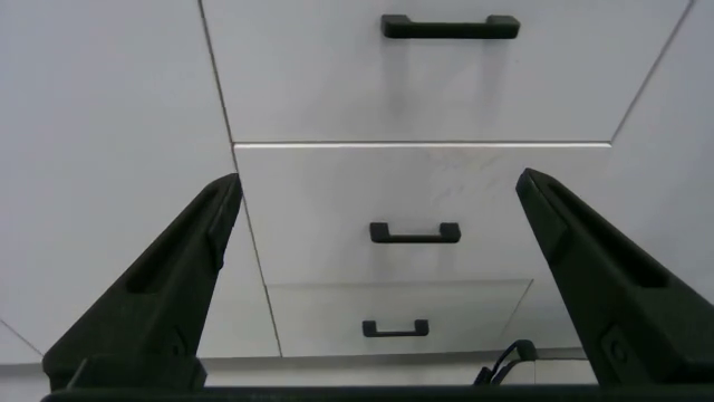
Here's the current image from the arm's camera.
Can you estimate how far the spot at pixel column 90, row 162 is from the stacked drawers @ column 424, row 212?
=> Around 334 mm.
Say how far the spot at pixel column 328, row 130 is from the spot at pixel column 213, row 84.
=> roughly 102 mm
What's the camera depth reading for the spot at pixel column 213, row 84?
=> About 296 mm from the camera.
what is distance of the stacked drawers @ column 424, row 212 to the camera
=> The camera is 399 mm from the stacked drawers @ column 424, row 212.
